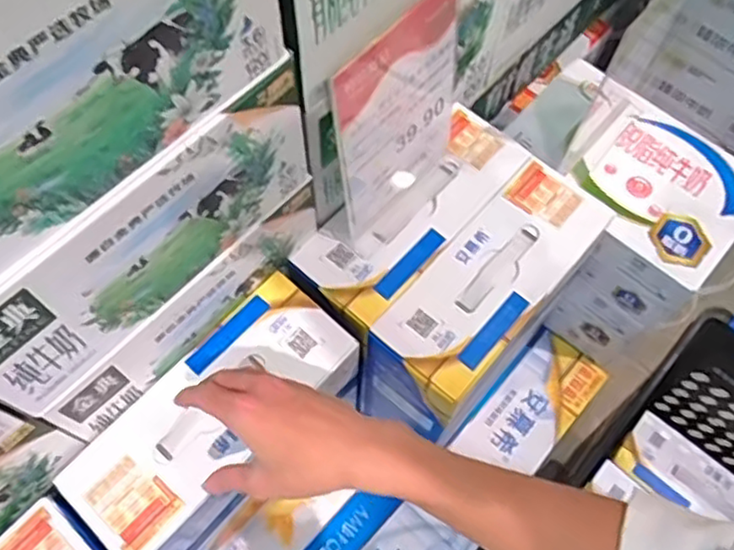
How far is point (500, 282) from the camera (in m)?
0.639
